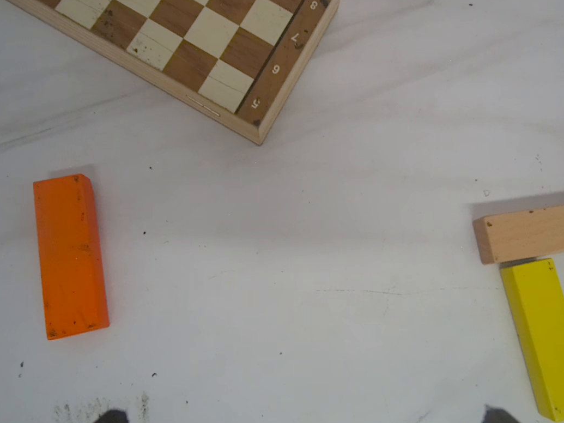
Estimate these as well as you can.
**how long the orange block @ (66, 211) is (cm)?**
8.7 centimeters

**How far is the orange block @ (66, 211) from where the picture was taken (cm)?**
21.9 centimeters

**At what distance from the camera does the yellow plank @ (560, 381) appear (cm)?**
22.4 centimeters

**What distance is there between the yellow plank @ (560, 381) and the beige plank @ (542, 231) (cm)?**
8.7 centimeters

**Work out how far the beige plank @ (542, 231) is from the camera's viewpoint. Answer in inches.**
9.5 inches

